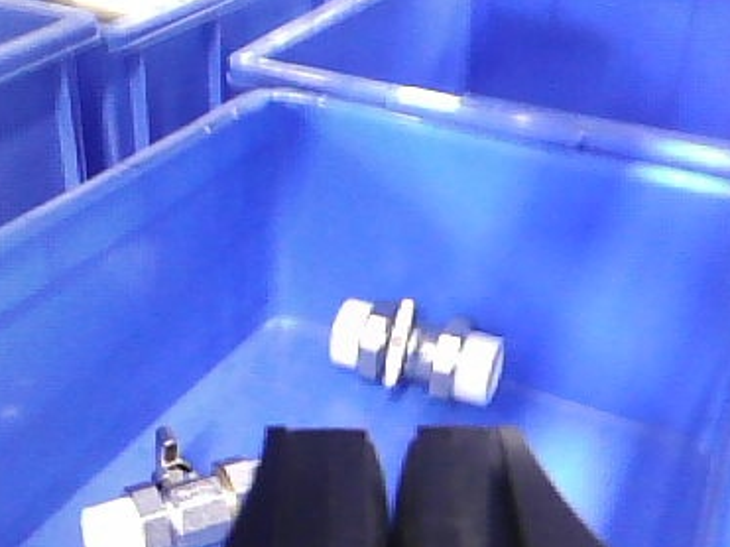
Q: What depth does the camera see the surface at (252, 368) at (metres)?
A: ~0.548 m
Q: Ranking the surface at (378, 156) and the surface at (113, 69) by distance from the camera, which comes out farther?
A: the surface at (113, 69)
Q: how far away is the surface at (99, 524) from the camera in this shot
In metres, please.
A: ~0.366 m
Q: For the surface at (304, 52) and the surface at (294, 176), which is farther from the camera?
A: the surface at (304, 52)
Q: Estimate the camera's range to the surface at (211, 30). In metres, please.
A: ~0.730 m
